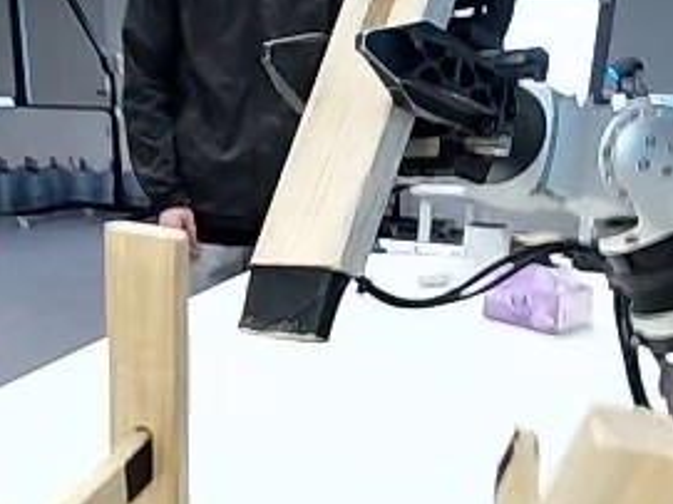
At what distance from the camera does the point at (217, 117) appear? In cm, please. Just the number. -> 127.2
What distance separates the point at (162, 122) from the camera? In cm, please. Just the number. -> 129.9
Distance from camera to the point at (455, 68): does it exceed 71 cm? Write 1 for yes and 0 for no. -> 0
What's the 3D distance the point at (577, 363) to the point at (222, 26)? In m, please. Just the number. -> 0.797
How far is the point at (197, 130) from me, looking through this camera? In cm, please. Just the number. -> 128.2
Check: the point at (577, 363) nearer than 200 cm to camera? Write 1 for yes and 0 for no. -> 1
